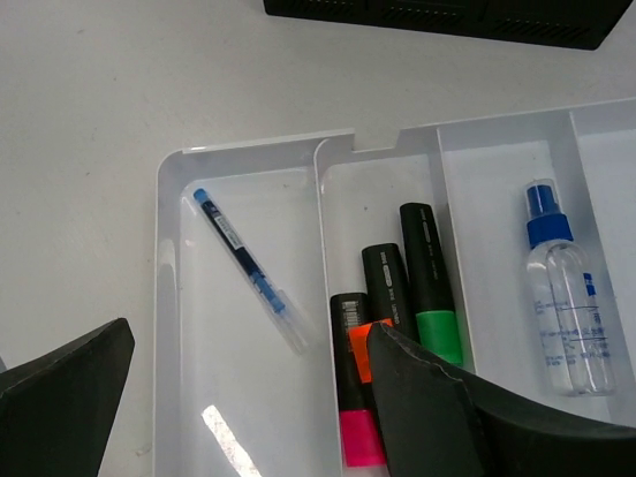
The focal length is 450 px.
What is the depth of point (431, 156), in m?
0.31
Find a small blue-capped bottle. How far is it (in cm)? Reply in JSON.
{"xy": [573, 334], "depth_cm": 25.1}
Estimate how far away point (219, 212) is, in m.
0.33
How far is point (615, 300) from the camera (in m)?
0.25
